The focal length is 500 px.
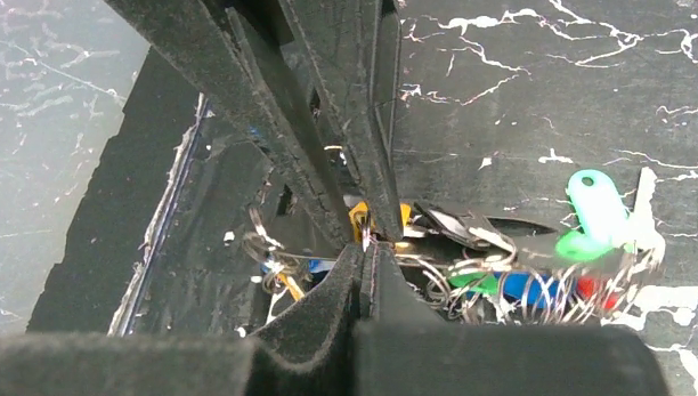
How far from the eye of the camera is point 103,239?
11.05 inches

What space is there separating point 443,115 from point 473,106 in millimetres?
18

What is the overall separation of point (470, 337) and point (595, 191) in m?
0.221

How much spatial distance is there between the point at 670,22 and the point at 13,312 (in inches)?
15.43

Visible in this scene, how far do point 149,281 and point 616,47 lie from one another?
0.932 feet

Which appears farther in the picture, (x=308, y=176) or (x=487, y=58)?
(x=487, y=58)

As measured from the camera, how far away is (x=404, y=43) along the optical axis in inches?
11.76

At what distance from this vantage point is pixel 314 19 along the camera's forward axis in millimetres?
113

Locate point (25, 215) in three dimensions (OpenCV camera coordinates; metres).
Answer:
(-0.186, 0.010, 0.301)

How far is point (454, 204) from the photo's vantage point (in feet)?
0.805

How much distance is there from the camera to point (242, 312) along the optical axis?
24.9cm

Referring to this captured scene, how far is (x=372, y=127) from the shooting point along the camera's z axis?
0.424ft

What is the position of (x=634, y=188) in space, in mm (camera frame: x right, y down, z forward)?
(139, -4, 228)

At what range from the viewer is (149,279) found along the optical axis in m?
0.267

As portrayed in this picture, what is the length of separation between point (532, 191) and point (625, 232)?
47 millimetres

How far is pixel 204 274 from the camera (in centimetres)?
26.2

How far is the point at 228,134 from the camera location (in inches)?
11.73

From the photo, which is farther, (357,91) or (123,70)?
(123,70)

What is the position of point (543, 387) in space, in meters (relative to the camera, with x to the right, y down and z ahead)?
(0.012, 0.012, 0.030)

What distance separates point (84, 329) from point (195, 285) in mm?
58

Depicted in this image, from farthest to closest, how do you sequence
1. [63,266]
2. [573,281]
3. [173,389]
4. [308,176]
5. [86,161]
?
1. [86,161]
2. [63,266]
3. [573,281]
4. [308,176]
5. [173,389]

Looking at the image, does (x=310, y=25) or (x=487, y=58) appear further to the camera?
(x=487, y=58)

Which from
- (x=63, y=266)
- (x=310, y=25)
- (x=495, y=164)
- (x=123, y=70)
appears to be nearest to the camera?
(x=310, y=25)
